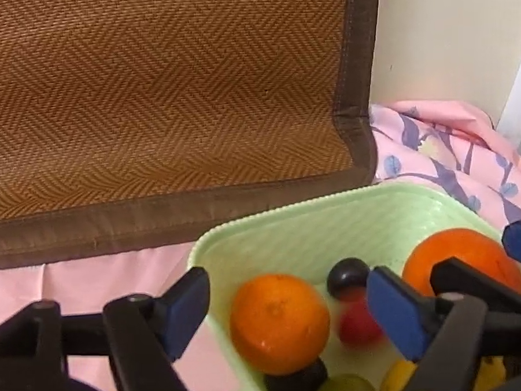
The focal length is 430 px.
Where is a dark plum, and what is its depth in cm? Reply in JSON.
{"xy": [345, 279], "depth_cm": 23.5}
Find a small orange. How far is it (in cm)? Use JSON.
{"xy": [279, 325], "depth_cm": 15.6}
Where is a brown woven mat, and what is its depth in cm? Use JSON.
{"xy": [135, 10], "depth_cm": 25.7}
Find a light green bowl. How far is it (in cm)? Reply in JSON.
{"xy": [284, 235], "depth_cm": 22.9}
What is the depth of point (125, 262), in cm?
24.6
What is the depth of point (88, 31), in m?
0.251
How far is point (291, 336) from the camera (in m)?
0.156
